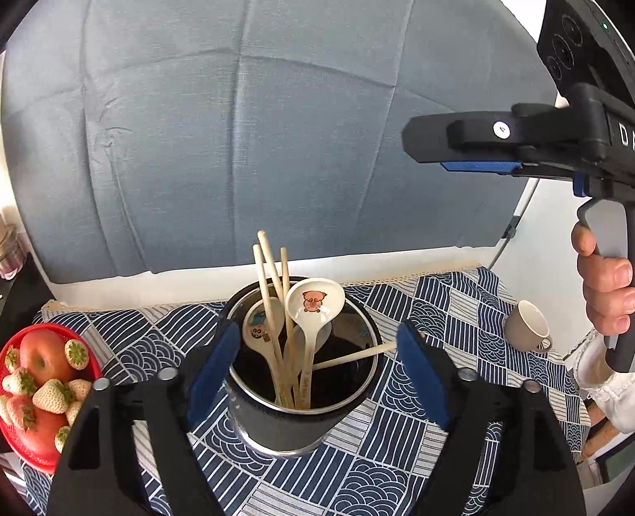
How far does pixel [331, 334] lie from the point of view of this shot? Estimated at 19 centimeters.
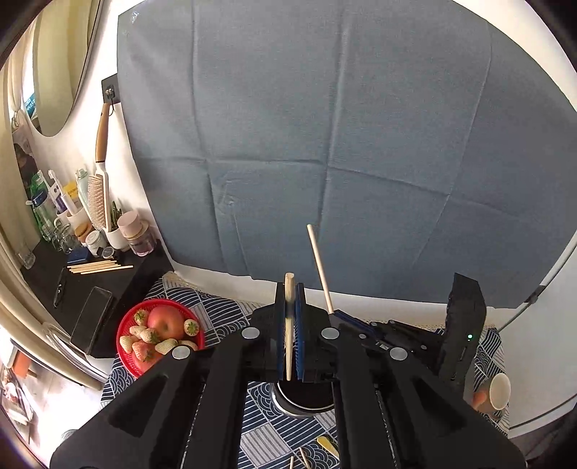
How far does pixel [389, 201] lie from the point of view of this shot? Estimated at 32 centimeters.
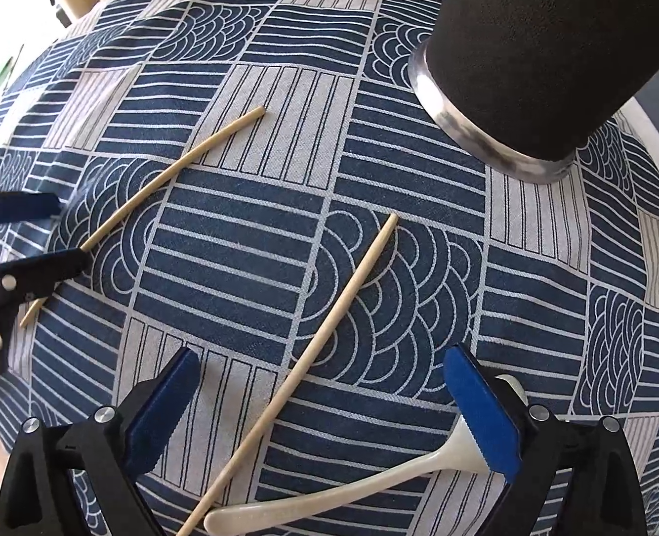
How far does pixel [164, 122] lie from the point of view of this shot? Estimated at 13 centimeters.
